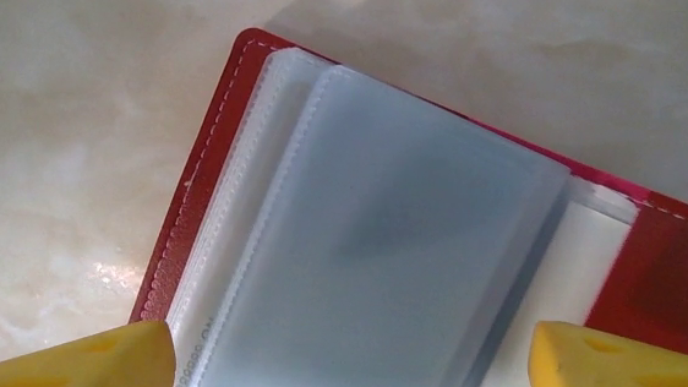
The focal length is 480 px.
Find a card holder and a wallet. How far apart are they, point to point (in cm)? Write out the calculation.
Card holder: pixel (403, 214), depth ≈ 10.6 cm
Wallet: pixel (365, 251), depth ≈ 10.7 cm
Offset across the image ≈ 1.2 cm
Depth offset = 10.7 − 10.6 = 0.1 cm
Total distance = √(offset across the image² + depth offset²) = √(1.2² + 0.1²) = 1.2 cm
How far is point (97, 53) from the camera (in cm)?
11.9
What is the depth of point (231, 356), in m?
0.111
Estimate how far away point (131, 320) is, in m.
0.126
